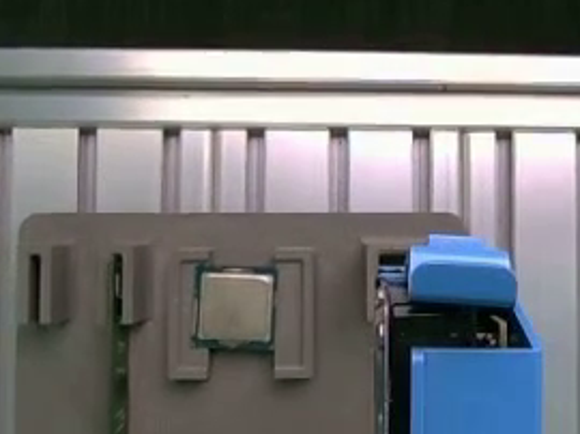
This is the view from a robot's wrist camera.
need width of the square metal-capped processor chip
Roughly is fine.
Approx. 3 cm
